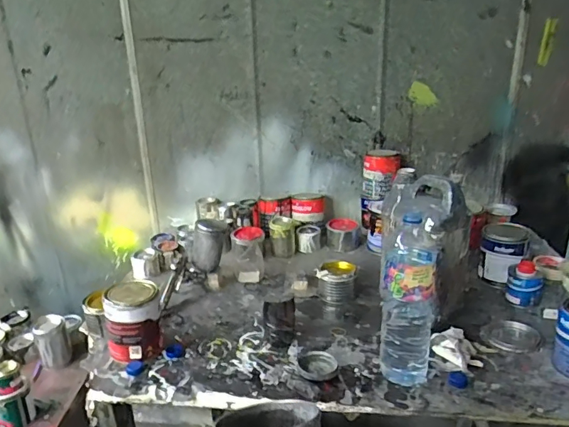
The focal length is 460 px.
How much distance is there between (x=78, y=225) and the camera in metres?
1.695

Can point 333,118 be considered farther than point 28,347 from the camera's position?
Yes

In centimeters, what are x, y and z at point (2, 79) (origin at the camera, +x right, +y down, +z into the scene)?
(-93.5, -44.3, 149.5)

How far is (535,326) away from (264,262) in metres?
0.682

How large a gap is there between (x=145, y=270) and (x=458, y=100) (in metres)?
1.077

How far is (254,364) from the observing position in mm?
902

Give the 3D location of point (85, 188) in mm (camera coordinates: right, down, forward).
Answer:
(-722, -90, 1640)

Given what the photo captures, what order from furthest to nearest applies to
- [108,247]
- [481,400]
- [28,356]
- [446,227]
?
[108,247] → [28,356] → [446,227] → [481,400]

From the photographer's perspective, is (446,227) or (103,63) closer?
(446,227)

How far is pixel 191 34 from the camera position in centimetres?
141.6

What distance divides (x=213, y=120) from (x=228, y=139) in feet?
0.246

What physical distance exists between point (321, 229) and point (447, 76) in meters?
0.591

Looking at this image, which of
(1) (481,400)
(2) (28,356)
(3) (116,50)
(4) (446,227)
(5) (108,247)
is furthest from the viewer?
(5) (108,247)

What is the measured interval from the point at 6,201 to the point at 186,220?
2.301 feet

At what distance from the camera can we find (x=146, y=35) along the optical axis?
4.669ft

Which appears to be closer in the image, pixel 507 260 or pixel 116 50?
pixel 507 260

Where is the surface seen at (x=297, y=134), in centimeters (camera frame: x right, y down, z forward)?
(4.2, -25.6, 150.6)

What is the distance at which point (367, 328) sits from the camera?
1.028 m

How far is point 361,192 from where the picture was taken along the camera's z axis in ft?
5.071

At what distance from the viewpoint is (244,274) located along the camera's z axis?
1258 mm

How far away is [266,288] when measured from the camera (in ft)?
3.933

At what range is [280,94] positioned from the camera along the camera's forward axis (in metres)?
1.456

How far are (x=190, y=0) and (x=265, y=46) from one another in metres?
0.256
